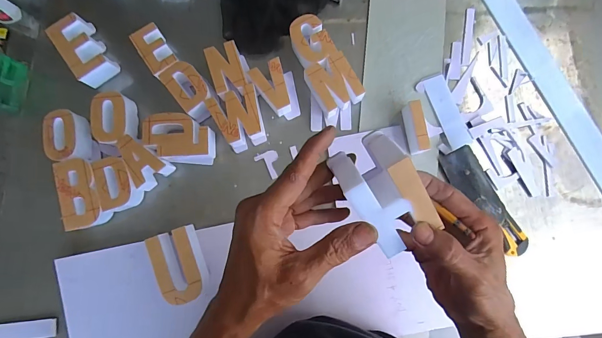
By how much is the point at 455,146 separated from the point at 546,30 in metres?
0.28

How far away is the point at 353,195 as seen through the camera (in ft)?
0.79

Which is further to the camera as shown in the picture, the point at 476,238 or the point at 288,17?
the point at 288,17

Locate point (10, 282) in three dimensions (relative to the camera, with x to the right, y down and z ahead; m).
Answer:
(-0.535, 0.209, 0.611)

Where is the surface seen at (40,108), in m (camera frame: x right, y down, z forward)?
(-0.479, -0.112, 0.609)

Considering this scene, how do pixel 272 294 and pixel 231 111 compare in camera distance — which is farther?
pixel 231 111

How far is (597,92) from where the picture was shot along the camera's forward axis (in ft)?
1.86

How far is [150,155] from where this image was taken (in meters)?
0.53

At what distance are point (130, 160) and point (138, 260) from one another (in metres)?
0.18

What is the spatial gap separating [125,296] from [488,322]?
1.822 ft

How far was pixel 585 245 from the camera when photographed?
54.7 cm

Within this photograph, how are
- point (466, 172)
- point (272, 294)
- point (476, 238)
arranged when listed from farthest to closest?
point (466, 172), point (476, 238), point (272, 294)

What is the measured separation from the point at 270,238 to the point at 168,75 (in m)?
0.42

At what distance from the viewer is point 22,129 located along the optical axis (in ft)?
1.96

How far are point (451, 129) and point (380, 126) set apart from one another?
0.396ft

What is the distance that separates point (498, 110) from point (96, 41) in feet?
2.36

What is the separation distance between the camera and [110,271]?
1.848 feet

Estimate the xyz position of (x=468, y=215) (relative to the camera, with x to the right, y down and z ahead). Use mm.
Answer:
(146, 40, 284)

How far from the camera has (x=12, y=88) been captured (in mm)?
574

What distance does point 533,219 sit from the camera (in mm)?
546

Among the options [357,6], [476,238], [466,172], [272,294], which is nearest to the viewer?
[272,294]

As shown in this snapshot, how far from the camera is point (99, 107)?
53.9 centimetres

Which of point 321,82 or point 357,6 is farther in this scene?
point 357,6
